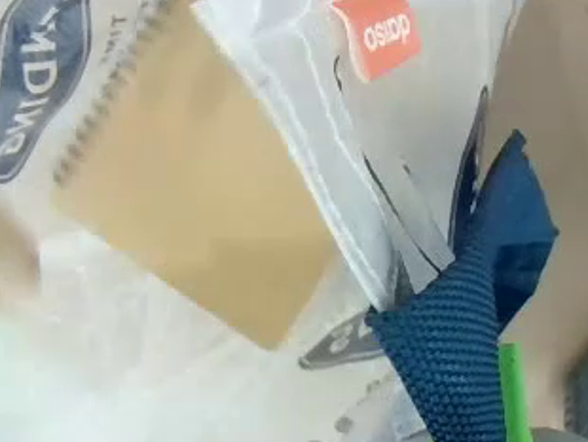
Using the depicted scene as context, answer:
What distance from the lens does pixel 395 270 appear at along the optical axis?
0.393 ft

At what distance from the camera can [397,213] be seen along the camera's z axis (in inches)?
4.88

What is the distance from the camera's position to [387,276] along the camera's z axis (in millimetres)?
119

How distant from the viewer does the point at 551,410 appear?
15.28 inches

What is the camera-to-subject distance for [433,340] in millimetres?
108

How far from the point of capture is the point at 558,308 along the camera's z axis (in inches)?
14.63

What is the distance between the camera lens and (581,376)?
13.96 inches

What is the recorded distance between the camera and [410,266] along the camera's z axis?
123 mm

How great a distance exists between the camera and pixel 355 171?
118 mm
